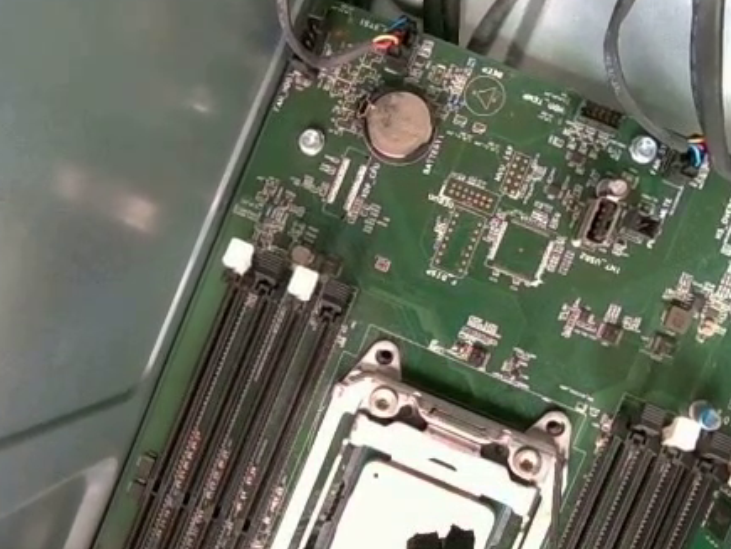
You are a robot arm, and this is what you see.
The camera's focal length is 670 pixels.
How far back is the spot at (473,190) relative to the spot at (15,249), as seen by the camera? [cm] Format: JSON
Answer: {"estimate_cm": 8.3}
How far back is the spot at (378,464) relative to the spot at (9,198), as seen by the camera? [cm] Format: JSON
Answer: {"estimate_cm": 8.4}
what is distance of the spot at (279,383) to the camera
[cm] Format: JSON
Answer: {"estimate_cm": 20.4}
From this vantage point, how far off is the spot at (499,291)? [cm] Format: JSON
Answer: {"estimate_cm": 20.2}
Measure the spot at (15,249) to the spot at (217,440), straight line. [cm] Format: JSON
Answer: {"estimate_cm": 10.4}
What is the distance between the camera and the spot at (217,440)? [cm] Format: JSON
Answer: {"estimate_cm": 20.6}
